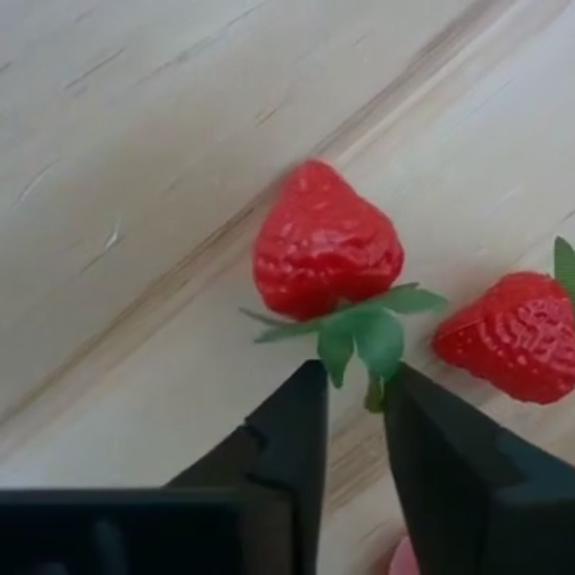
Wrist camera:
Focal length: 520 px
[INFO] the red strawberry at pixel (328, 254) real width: 2.7 centimeters
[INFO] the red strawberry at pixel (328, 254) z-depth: 9.9 centimeters
